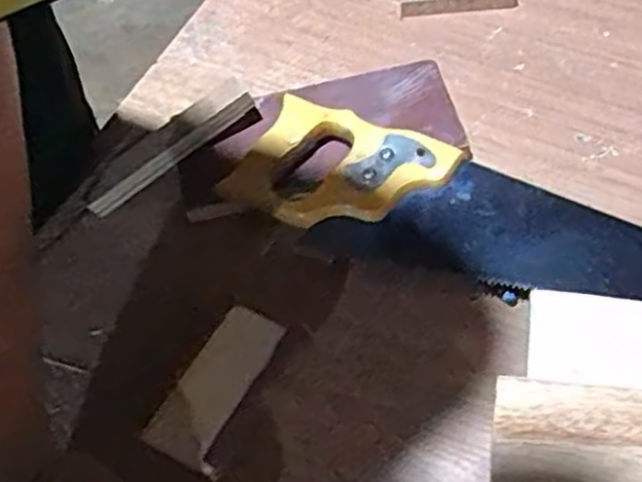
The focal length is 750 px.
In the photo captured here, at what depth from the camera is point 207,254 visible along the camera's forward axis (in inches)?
20.90

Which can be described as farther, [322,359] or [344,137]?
[344,137]

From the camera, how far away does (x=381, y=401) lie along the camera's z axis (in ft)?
1.53

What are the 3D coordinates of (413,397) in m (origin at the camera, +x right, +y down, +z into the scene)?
(0.059, 0.099, 0.466)

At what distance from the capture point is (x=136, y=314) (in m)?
0.54

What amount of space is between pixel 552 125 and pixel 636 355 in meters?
0.21

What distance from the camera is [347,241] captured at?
1.659ft

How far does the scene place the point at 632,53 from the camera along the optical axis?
0.57 metres

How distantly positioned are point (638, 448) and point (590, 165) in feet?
0.76

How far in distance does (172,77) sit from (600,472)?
43.6 centimetres

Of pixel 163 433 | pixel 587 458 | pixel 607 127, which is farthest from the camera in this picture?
pixel 607 127

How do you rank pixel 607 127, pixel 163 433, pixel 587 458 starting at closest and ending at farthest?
pixel 587 458 < pixel 163 433 < pixel 607 127

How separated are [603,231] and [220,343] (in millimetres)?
262

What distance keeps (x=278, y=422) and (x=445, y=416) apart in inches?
4.06

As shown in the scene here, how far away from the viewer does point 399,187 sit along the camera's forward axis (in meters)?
0.50

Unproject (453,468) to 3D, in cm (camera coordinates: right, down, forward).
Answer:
(7.9, 13.5, 43.8)

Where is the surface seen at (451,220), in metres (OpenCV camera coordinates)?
(0.089, -0.014, 0.500)

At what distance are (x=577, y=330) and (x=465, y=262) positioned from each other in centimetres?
9.4

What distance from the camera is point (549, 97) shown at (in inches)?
22.42

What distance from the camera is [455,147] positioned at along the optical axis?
1.676ft

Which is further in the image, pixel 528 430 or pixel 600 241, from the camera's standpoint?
pixel 600 241

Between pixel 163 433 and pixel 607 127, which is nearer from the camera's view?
pixel 163 433

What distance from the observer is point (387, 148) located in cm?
51.0
